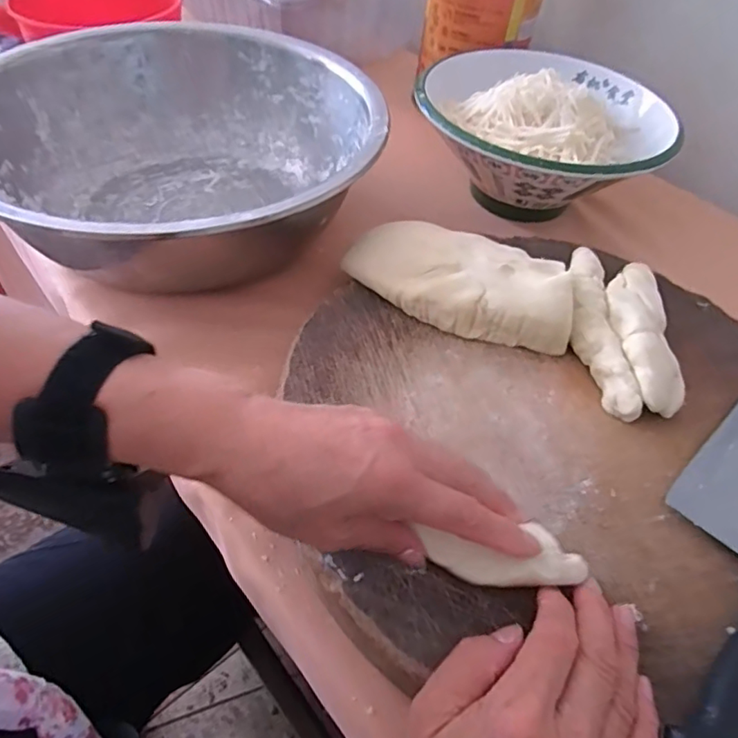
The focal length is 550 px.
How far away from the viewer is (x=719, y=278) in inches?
21.35

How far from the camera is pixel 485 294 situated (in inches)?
14.54

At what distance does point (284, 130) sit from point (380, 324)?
12.01 inches

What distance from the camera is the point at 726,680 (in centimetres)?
23.7

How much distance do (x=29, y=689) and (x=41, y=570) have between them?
115mm

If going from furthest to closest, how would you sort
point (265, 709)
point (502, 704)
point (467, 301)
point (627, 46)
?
point (265, 709)
point (627, 46)
point (467, 301)
point (502, 704)

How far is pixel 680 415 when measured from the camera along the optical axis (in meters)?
0.350

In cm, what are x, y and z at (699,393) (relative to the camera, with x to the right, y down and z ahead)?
(21.5, 1.6, 36.1)

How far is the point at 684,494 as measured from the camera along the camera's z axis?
306mm

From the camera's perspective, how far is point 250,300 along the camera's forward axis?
44.0 centimetres

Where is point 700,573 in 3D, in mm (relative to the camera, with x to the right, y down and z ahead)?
(170, 105, 285)

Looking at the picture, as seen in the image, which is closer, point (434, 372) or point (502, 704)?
point (502, 704)

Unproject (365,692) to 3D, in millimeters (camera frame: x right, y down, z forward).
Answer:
(-2, 160, 270)

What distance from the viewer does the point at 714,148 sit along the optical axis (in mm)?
613

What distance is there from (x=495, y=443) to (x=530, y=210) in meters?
0.310

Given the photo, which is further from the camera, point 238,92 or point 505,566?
point 238,92

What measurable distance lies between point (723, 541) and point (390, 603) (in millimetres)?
179

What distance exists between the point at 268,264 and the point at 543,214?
0.937 ft

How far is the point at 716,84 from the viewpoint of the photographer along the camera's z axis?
591 mm

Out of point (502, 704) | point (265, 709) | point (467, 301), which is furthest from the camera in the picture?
point (265, 709)

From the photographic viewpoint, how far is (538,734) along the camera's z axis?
204 millimetres

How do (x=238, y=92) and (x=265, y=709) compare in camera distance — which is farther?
(x=265, y=709)

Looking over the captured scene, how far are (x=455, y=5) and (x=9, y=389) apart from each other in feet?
1.971
